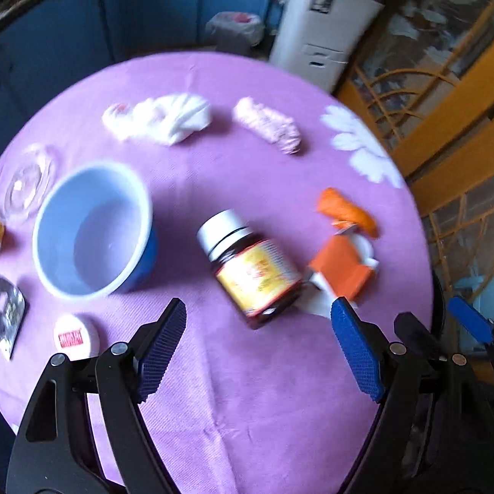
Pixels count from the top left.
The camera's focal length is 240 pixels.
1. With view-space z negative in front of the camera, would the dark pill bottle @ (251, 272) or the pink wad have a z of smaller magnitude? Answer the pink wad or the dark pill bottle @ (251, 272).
the dark pill bottle
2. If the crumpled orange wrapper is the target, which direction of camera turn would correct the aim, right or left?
right
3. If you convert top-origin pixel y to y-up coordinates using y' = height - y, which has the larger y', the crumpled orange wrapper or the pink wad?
the pink wad
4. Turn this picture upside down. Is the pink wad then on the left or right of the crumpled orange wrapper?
right
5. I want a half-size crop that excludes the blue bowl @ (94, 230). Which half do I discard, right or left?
left
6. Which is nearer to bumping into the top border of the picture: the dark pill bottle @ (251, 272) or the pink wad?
the pink wad
